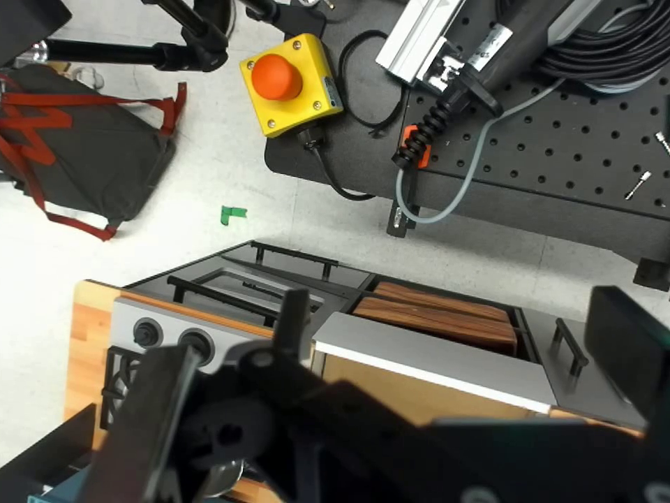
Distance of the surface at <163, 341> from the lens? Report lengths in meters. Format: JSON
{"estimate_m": 0.793}
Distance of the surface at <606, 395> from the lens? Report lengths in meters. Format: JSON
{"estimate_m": 0.759}
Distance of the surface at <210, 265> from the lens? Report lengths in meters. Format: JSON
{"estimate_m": 1.126}
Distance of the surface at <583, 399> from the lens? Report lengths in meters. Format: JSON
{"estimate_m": 0.730}
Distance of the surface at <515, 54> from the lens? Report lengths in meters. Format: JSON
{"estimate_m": 0.428}
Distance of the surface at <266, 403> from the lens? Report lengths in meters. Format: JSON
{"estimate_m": 0.104}
